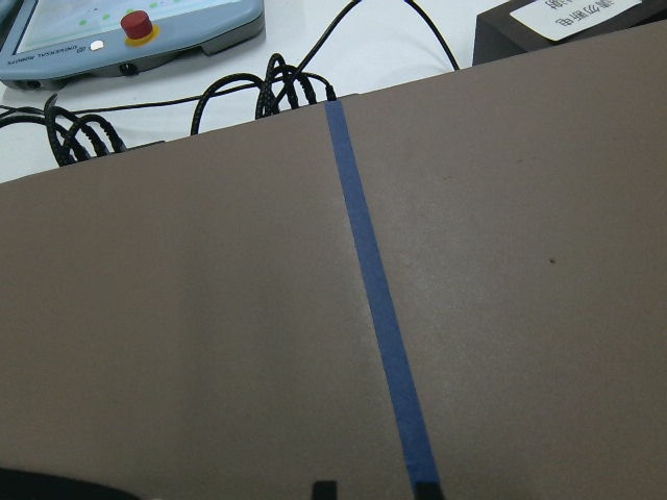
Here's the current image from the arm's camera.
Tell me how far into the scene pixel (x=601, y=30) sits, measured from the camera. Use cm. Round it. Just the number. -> 34
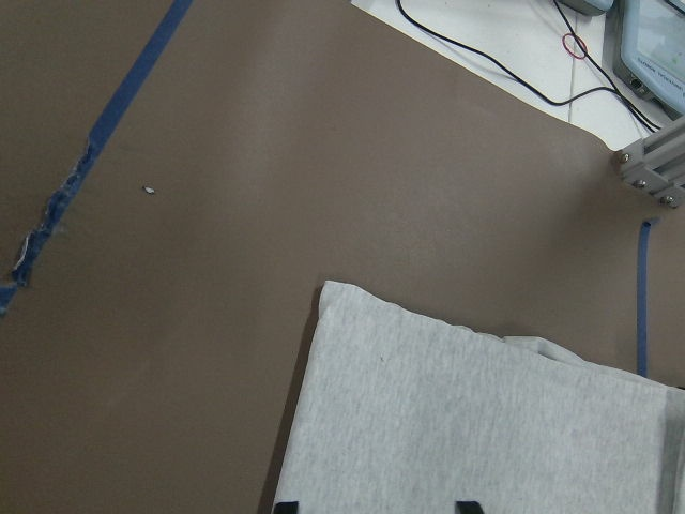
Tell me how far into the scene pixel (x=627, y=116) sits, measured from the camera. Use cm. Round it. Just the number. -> 66
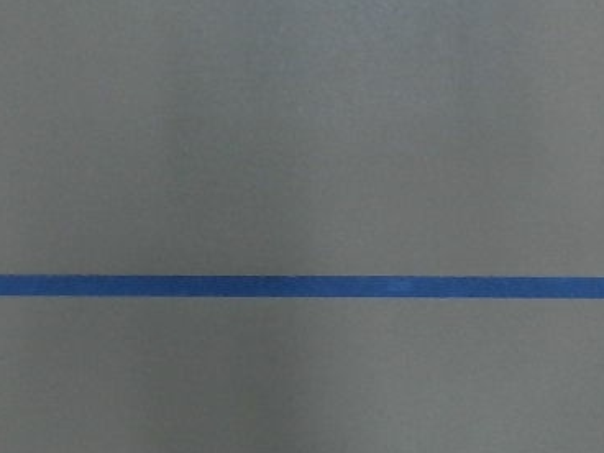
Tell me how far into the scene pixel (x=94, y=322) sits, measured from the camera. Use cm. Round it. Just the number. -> 36
